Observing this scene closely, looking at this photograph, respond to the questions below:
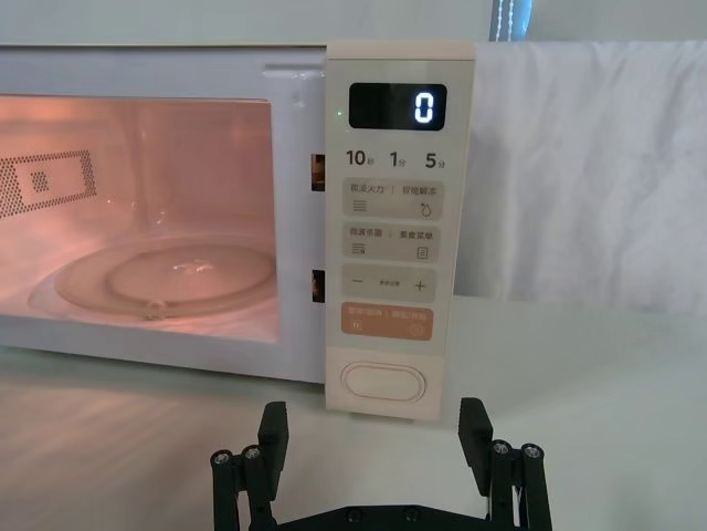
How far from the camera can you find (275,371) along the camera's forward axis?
0.331 metres

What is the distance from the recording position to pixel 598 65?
0.512m

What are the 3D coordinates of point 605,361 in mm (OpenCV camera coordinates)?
(240, 88, 410)

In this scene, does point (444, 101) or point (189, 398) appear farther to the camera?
point (189, 398)

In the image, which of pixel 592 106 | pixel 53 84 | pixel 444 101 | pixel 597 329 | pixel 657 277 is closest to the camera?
pixel 444 101

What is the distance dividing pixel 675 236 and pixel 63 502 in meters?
0.680

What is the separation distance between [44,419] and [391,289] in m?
0.267

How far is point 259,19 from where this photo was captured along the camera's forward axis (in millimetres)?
752

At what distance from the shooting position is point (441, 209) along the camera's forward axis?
250 mm

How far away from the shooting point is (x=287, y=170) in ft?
0.843

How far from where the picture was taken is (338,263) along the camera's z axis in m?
0.271

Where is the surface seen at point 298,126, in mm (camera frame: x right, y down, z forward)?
(-31, -80, 247)

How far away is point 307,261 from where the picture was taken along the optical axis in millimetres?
274

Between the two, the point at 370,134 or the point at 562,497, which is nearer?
the point at 370,134

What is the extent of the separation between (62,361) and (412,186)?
341 millimetres

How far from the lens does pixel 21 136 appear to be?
40.2 centimetres

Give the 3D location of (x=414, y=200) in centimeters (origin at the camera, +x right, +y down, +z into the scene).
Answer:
(3.6, -3.9, 25.1)

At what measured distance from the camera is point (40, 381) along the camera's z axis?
0.350m

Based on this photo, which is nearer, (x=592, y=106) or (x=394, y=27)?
(x=592, y=106)

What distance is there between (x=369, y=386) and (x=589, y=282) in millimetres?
442

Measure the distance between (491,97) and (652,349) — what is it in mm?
340

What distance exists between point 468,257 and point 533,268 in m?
0.089

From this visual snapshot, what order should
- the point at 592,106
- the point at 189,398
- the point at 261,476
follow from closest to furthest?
the point at 261,476 → the point at 189,398 → the point at 592,106
